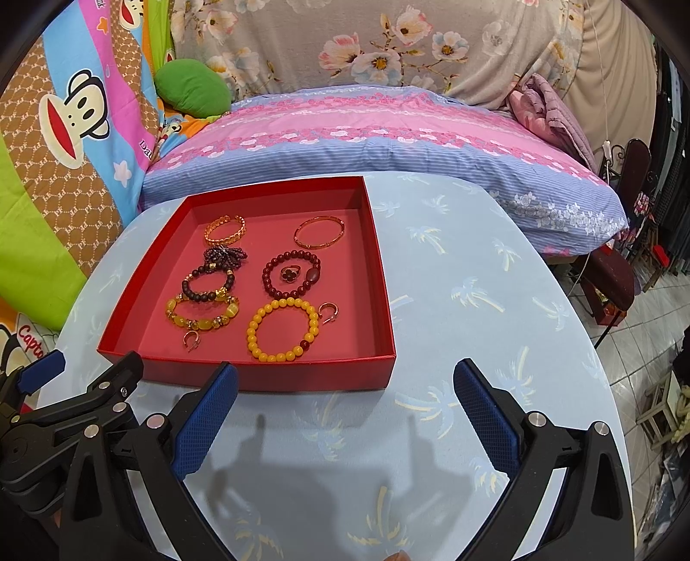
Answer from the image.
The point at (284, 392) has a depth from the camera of 0.18 m.
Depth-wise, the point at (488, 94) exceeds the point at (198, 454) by 0.75 m.
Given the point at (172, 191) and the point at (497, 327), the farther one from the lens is the point at (172, 191).
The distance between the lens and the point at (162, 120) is 0.54 m.
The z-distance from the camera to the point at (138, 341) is 0.20 m.
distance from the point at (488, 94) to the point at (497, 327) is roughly 1.19 m
